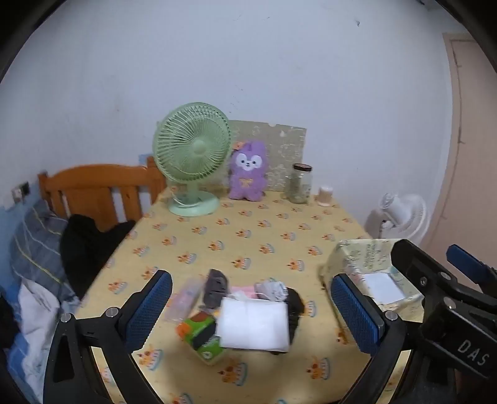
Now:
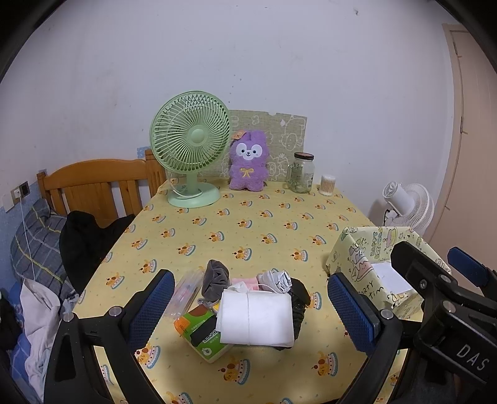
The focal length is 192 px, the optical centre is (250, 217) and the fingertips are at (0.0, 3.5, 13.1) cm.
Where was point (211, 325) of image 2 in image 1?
[211, 330]
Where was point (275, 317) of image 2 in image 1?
[271, 323]
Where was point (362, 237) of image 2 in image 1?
[356, 249]
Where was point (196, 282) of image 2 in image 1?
[197, 289]
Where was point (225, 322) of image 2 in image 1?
[225, 327]
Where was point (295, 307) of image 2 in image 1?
[291, 314]
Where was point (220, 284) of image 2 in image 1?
[220, 292]
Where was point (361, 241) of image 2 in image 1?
[355, 252]
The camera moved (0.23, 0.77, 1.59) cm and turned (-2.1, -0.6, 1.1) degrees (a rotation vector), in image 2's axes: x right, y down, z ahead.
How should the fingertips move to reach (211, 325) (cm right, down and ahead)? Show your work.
Match in image 1: (211, 330)
Lens distortion: too large to triangulate
Depth by eye ≈ 21.3 cm
Right of the camera ≈ -4.9 cm
Down from the camera ≈ 13.8 cm
Offset = (right, down, depth) - fingertips = (-4.9, 13.8, 21.3) - (0.0, 3.5, 13.1) = (-4.9, 10.3, 8.2) cm
Is that point where the fingertips would close? no
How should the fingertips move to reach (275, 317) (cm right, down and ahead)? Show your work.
Match in image 1: (271, 323)
Lens distortion: too large to triangulate
Depth by eye ≈ 20.1 cm
Right of the camera ≈ 2.9 cm
Down from the camera ≈ 11.7 cm
Offset = (right, down, depth) - fingertips = (2.9, 11.7, 20.1) - (0.0, 3.5, 13.1) = (2.9, 8.2, 7.0) cm
Is that point where the fingertips would close? no
